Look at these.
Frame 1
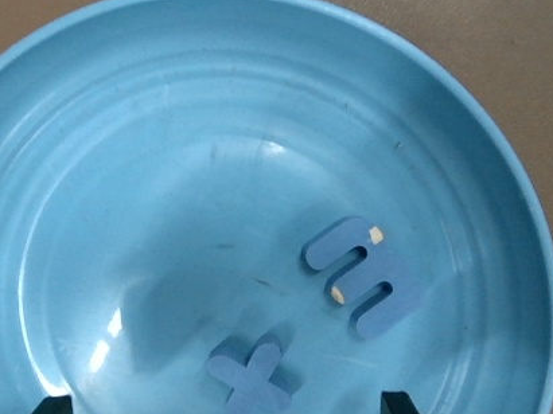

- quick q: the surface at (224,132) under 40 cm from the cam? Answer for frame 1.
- Yes.
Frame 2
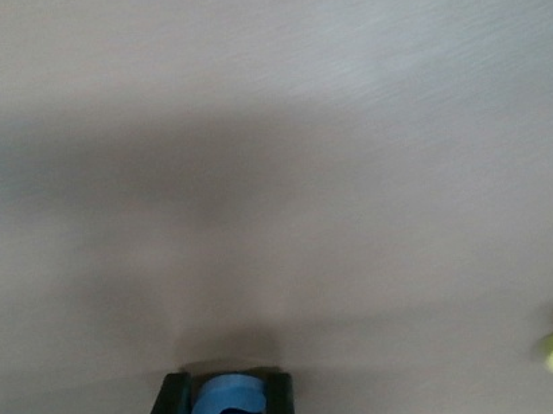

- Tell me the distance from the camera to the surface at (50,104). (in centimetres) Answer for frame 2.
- 14.1 cm.
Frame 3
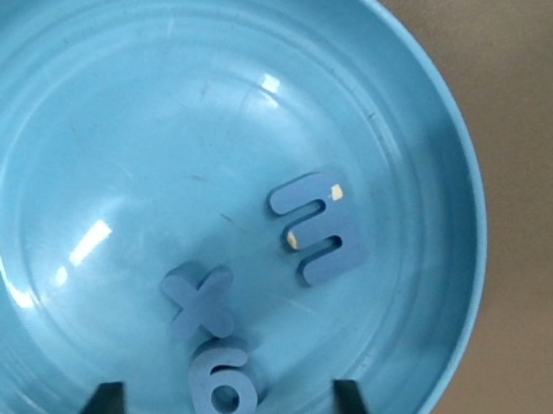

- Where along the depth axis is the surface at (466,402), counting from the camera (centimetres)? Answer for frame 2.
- 16.2 cm.
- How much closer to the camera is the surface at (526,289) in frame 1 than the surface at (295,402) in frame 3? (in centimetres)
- 4.2 cm.
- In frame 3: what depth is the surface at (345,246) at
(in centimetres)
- 18.0 cm.
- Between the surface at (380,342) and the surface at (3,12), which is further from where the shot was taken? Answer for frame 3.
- The surface at (380,342).
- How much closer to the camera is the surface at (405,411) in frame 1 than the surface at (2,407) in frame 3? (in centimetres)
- 4.8 cm.
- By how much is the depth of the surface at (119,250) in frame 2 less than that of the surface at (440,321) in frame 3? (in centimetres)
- 2.6 cm.
